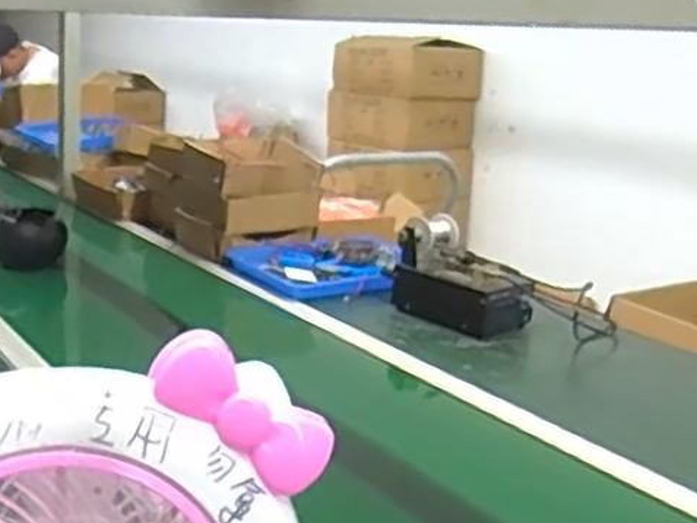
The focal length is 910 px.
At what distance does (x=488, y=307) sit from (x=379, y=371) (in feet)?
0.882

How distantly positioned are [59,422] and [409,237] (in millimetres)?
1035

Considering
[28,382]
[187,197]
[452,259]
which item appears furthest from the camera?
[187,197]

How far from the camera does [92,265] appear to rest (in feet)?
7.570

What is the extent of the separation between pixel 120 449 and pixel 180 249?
52.71 inches

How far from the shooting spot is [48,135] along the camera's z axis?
244.9cm

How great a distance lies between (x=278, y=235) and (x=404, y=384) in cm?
37.9

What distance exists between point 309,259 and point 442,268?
12.47 inches

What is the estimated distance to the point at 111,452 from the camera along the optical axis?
45.6 centimetres

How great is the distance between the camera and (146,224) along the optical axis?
1877 mm

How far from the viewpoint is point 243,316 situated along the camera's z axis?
1705 mm

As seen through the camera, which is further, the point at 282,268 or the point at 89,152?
the point at 89,152

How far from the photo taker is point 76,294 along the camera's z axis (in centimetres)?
232.8

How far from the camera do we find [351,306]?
1.461 metres

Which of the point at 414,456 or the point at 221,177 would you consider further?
the point at 221,177

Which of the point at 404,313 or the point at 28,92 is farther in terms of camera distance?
the point at 28,92

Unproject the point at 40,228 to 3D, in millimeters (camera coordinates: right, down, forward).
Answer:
(-541, -56, 1565)

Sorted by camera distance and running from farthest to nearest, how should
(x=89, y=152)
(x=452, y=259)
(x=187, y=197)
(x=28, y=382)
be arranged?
(x=89, y=152), (x=187, y=197), (x=452, y=259), (x=28, y=382)

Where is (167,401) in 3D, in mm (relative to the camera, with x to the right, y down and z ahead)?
(-93, 72, 472)

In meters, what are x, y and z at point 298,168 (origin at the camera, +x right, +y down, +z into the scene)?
(-0.090, -0.169, 1.659)

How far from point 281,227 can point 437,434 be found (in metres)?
0.471

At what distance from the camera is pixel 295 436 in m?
0.487

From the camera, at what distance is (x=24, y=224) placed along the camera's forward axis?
156.4cm
